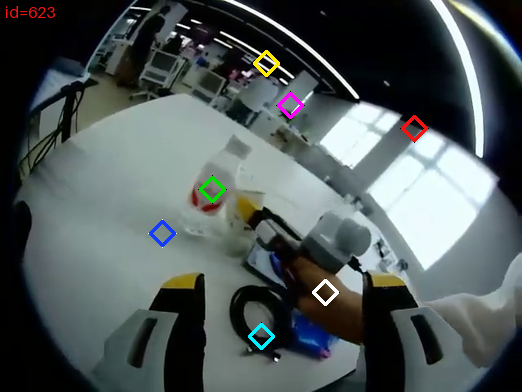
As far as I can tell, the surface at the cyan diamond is 198mm from the camera.
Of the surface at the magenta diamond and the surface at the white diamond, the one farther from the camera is the surface at the magenta diamond.
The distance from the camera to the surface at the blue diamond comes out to 221mm.
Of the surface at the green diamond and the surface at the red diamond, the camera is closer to the surface at the green diamond.
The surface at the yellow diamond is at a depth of 4446mm.
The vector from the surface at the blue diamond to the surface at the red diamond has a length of 3745mm.
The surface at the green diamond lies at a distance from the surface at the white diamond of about 190mm.
